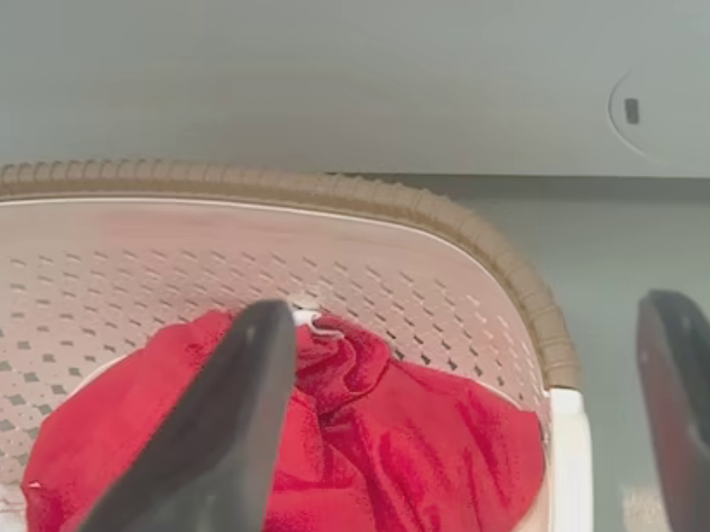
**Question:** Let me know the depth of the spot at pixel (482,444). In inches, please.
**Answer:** 11.6 inches

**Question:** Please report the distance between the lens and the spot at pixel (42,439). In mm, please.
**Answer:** 343 millimetres

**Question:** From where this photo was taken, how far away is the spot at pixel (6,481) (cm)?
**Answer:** 34.8 centimetres

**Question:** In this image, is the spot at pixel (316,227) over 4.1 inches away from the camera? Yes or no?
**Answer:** yes

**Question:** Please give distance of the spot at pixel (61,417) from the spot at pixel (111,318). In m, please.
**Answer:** 0.043 metres

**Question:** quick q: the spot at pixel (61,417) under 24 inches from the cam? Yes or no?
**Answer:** yes

